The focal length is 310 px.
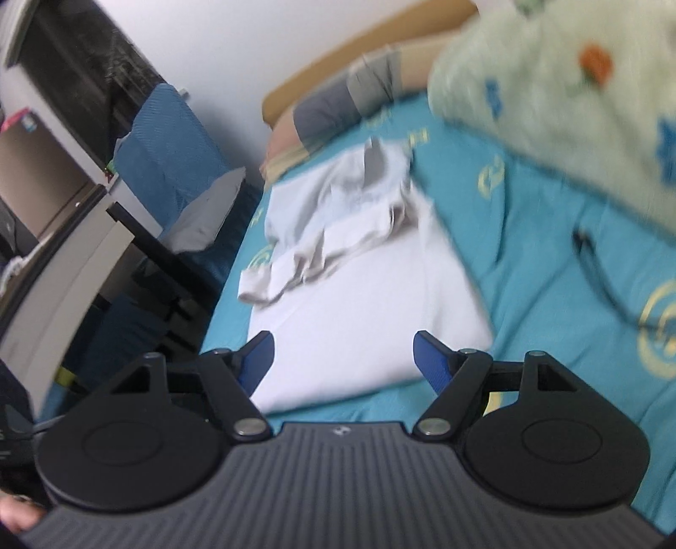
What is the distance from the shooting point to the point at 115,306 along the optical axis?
0.96 metres

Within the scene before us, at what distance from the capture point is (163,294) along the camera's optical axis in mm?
1401

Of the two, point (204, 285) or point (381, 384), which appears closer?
point (381, 384)

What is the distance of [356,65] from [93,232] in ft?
2.71

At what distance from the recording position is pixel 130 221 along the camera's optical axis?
0.76 m

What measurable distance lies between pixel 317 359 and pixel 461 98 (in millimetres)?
371

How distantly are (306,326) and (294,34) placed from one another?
1082 millimetres

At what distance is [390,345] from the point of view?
245 mm

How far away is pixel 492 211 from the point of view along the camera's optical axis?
0.30 meters

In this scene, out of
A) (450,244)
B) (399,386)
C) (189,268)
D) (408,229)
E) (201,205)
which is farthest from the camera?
(201,205)

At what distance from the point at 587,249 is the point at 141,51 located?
162.1 cm

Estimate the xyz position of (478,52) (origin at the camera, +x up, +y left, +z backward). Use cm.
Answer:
(26.0, -16.8, -30.1)

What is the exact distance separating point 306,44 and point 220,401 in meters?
1.20

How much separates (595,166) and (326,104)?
0.63 m

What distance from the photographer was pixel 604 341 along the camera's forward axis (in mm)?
169

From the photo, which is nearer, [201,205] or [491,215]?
[491,215]

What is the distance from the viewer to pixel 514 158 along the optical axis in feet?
1.13

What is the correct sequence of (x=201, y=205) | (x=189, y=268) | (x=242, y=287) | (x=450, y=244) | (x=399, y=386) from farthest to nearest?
(x=201, y=205)
(x=189, y=268)
(x=242, y=287)
(x=450, y=244)
(x=399, y=386)

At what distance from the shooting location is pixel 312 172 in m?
0.44

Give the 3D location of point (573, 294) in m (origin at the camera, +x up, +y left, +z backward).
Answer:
(-0.027, -0.189, -0.208)

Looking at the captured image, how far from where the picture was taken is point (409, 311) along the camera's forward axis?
10.19 inches

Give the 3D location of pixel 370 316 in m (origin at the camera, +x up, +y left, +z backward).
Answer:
(-0.048, -0.023, -0.274)

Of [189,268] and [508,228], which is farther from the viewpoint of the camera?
[189,268]
